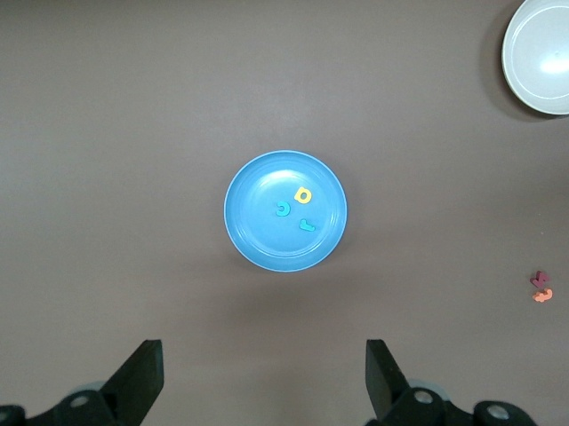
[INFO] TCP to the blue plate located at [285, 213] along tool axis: 40.9 cm
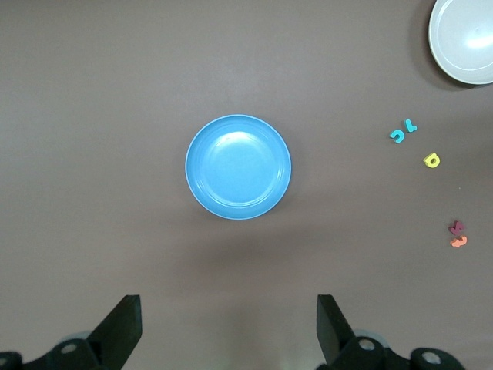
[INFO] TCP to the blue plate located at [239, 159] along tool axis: 41.6 cm
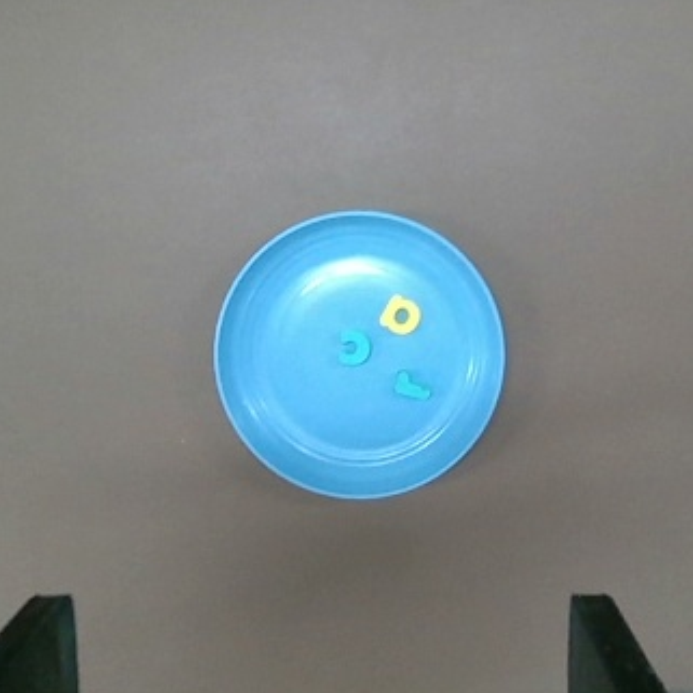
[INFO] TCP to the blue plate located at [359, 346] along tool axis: 42.1 cm
